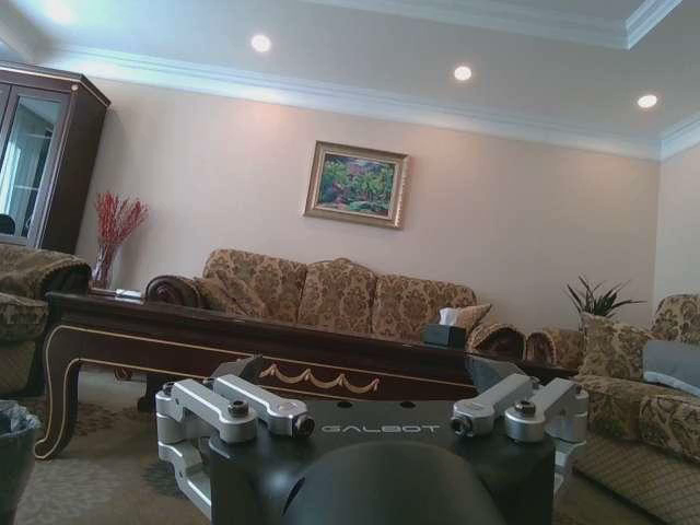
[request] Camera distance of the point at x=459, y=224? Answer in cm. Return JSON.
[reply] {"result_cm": 345.1}
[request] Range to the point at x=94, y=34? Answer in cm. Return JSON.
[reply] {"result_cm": 330.9}
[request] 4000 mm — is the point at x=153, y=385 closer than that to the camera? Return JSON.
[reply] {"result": true}
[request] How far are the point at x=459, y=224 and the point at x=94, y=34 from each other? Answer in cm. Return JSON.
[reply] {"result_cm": 324.6}
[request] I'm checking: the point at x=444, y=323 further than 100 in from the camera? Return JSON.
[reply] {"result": false}
